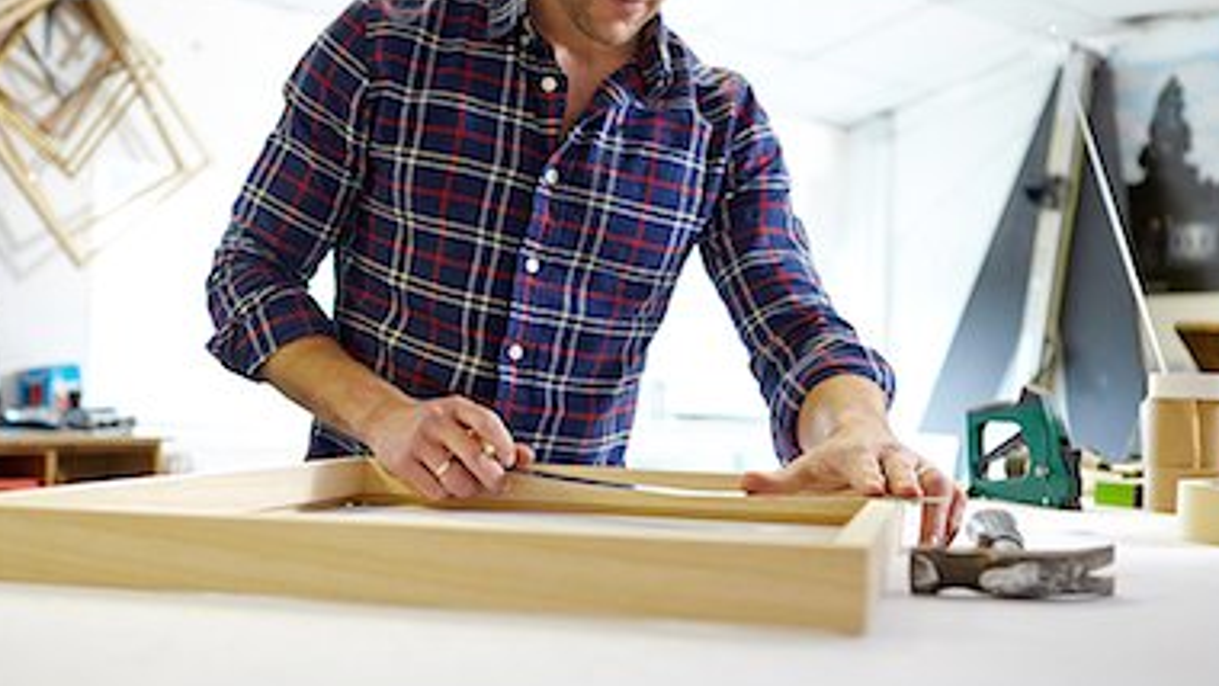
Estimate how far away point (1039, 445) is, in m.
1.525
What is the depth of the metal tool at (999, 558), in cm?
78.0
